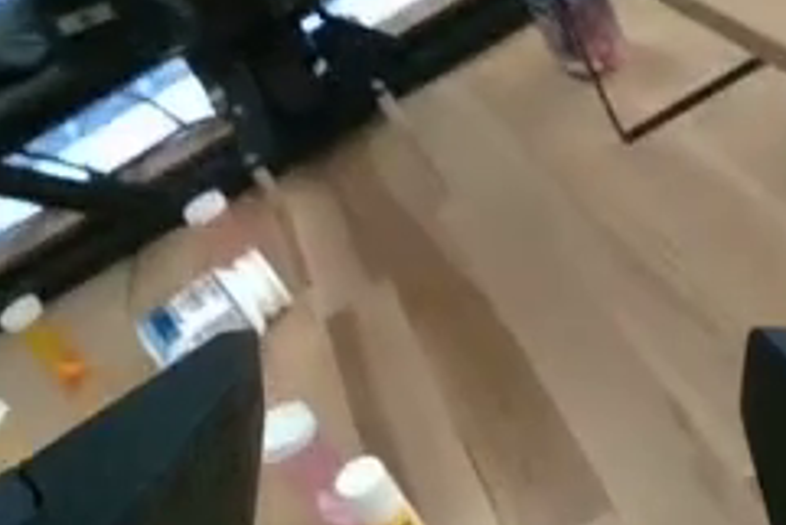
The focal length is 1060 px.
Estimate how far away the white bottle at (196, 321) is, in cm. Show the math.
True size: about 8.3 cm
Edge pixels: (145, 347), (279, 280)
Size in the image = sqrt((279 - 145)^2 + (347 - 280)^2) = 150 px
Distance from the camera = focal length * true size / size in the image = 1060 * 8.3 / 150 = 58.7 cm
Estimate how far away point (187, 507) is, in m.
0.080
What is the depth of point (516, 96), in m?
0.704
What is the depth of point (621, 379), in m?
0.451
